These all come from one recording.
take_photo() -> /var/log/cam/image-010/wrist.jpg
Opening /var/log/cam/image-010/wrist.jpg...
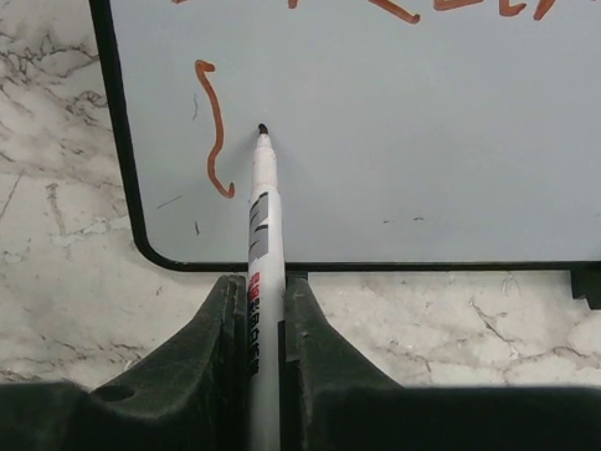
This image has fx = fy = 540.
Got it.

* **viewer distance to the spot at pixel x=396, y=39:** 17.4 cm
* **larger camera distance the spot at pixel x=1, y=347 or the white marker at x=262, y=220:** the spot at pixel x=1, y=347
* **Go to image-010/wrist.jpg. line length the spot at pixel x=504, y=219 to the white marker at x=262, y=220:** 12.7 cm
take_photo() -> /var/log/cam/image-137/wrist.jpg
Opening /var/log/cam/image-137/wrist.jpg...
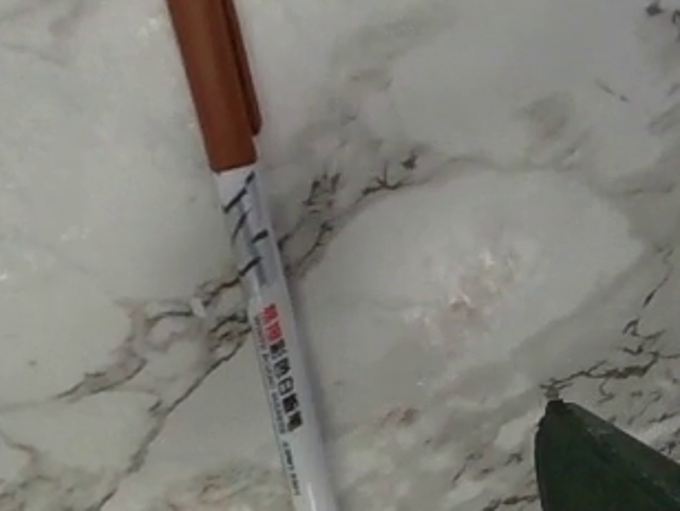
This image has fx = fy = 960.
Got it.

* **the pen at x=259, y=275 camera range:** 21.6 cm
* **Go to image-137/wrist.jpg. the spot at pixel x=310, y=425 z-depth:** 22.1 cm
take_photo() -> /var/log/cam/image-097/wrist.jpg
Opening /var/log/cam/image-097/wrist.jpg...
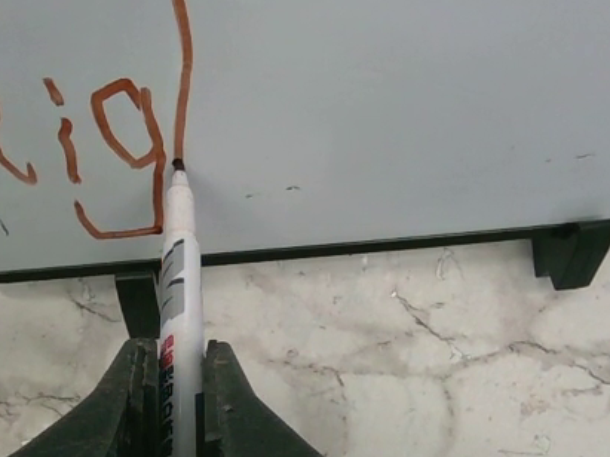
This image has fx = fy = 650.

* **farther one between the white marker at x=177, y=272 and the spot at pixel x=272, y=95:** the spot at pixel x=272, y=95
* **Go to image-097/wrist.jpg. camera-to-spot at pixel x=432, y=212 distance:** 22.4 cm
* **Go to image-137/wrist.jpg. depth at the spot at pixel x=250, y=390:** 22.9 cm
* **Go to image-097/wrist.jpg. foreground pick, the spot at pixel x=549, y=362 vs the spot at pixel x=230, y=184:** the spot at pixel x=230, y=184
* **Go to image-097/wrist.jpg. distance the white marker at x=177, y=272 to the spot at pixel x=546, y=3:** 11.6 cm
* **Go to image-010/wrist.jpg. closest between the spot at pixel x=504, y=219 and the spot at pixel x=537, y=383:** the spot at pixel x=504, y=219
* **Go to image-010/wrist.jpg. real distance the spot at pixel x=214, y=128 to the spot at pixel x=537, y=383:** 21.7 cm
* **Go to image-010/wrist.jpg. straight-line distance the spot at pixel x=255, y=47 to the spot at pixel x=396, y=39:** 4.6 cm
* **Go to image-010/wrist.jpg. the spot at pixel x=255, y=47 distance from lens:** 17.3 cm
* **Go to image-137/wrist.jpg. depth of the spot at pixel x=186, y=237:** 22.1 cm
